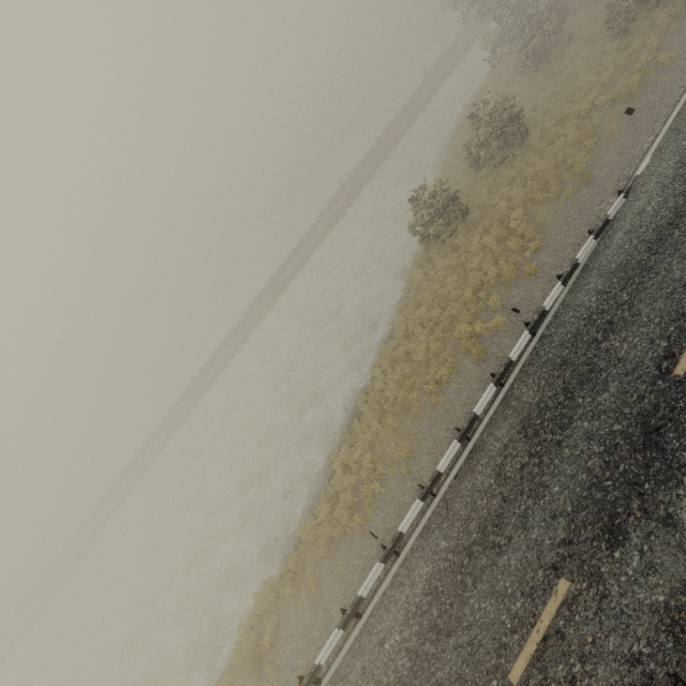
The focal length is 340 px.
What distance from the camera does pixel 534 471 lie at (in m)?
8.73

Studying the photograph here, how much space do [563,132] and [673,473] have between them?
16.4m

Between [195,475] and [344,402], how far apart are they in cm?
1623

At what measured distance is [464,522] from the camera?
30.4ft

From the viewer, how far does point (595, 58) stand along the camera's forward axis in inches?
728

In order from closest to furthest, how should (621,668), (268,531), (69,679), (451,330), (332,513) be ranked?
(621,668), (332,513), (451,330), (268,531), (69,679)

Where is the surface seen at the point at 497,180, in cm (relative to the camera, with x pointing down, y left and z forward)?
(-834, -795, 1761)

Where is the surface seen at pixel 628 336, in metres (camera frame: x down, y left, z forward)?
(-0.18, -7.47, 8.97)

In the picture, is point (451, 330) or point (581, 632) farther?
point (451, 330)

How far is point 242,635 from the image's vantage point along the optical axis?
1262 centimetres

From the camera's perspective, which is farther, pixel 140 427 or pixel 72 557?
pixel 140 427

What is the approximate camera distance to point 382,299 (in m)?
20.7

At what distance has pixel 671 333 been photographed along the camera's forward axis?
27.2 ft

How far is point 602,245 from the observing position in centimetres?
1120

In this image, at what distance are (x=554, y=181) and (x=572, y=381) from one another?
9.59 m

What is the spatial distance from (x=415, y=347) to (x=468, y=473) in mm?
6272

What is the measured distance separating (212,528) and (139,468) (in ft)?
64.7

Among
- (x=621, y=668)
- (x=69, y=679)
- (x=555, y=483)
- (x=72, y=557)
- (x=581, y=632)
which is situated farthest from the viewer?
(x=72, y=557)

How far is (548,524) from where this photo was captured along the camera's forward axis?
7863 millimetres

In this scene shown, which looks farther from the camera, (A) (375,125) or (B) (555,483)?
(A) (375,125)
